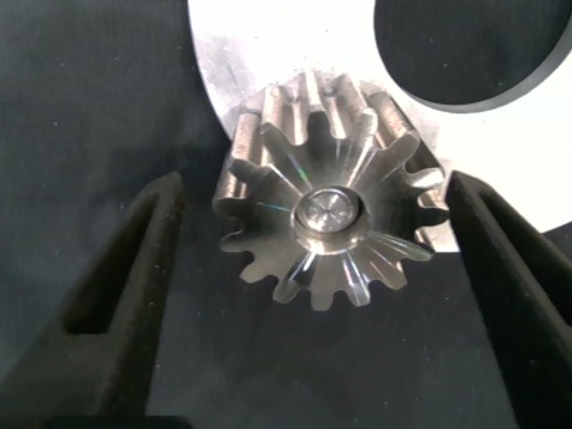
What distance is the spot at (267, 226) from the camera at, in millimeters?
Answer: about 106 millimeters
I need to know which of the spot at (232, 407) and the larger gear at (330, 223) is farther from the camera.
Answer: the spot at (232, 407)
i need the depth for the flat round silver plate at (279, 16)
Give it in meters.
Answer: about 0.112 meters
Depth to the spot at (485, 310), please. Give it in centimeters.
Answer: about 10.3 centimeters
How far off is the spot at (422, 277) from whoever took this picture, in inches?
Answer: about 6.3 inches
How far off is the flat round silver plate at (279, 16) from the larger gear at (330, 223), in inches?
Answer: about 2.0 inches
